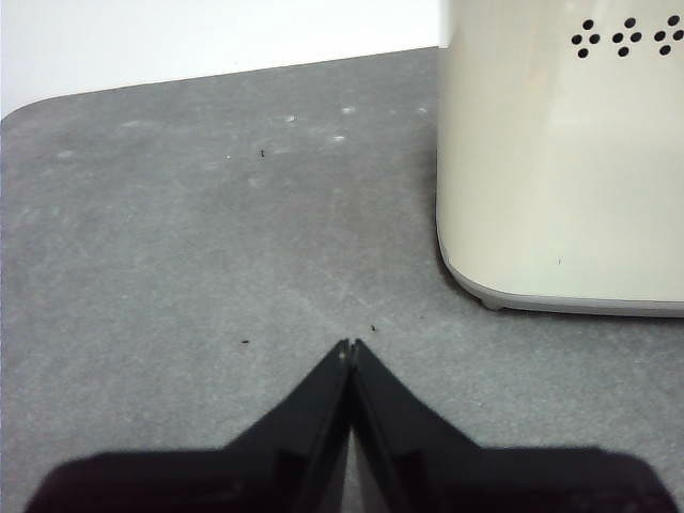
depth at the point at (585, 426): 21 centimetres
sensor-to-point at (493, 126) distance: 20 centimetres
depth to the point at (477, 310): 27 centimetres
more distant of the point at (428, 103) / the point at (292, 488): the point at (428, 103)
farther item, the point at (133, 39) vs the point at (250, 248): the point at (133, 39)
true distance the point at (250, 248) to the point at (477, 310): 16 centimetres
